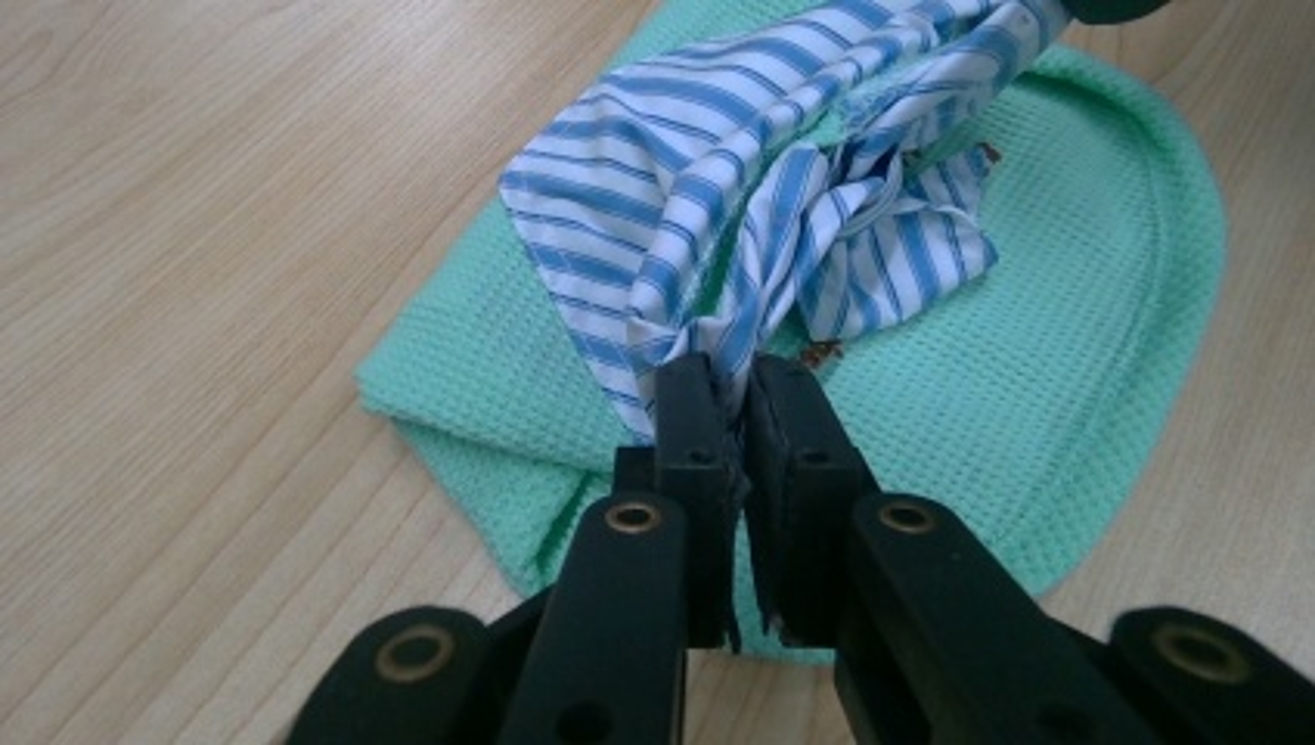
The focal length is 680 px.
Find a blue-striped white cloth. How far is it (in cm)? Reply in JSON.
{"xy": [724, 200], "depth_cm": 11.7}
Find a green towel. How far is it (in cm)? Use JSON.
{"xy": [1003, 401], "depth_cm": 14.3}
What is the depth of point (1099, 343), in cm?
14.7
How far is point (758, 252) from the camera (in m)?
0.11
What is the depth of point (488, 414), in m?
0.13
